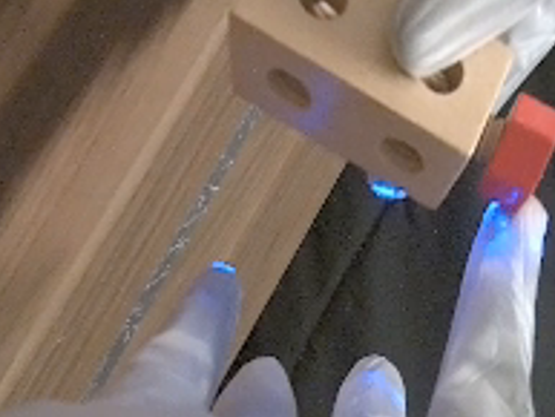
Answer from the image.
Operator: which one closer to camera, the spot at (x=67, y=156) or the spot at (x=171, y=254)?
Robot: The spot at (x=67, y=156)
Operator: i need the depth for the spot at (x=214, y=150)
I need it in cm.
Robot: 37 cm
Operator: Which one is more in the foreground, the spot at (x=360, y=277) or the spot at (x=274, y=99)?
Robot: The spot at (x=274, y=99)
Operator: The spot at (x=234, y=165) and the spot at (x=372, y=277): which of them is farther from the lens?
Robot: The spot at (x=372, y=277)
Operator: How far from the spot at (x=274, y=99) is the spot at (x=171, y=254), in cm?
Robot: 25 cm
